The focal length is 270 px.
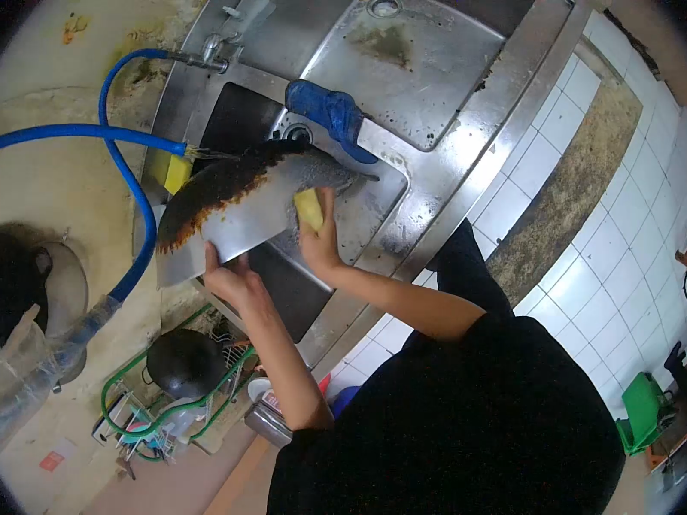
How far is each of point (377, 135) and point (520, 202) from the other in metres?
1.009

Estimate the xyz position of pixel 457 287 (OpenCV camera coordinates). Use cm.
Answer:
(25.9, 6.8, 56.1)

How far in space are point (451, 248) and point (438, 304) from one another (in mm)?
330

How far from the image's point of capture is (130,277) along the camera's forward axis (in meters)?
0.222

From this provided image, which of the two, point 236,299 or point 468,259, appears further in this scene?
point 468,259

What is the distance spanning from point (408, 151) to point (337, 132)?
0.441 feet

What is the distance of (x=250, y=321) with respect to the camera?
33.1 cm

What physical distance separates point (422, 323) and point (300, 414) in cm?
22.6

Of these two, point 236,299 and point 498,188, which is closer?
point 236,299

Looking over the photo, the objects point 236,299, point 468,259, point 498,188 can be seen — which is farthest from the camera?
point 498,188

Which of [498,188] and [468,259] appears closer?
[468,259]

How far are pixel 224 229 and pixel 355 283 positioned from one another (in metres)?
0.215

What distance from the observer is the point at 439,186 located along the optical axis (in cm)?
42.7

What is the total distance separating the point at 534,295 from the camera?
1145mm

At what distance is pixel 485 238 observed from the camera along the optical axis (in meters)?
1.161

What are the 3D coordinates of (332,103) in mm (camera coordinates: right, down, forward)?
(-21, -282, 425)

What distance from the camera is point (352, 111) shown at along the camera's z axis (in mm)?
422

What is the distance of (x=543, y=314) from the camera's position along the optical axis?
3.722 feet

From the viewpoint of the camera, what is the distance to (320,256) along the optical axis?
1.241 ft

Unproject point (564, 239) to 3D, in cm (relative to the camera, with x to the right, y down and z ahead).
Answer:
(112.4, -10.2, 99.3)

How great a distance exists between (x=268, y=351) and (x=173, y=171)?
22.22 inches

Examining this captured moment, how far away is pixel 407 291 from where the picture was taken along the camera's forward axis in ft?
1.153

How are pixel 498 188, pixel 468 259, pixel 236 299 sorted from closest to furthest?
1. pixel 236 299
2. pixel 468 259
3. pixel 498 188
